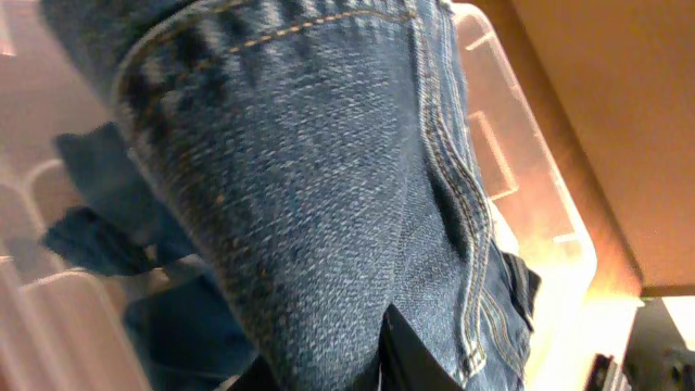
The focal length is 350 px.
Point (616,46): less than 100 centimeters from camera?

Yes.

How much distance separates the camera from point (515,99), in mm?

About 343 millimeters.

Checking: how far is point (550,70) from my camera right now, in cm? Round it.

About 79 centimeters.

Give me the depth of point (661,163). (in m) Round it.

About 0.70 meters.

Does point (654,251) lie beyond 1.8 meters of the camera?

No.

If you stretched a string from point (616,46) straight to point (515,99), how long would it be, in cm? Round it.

About 54 centimeters.

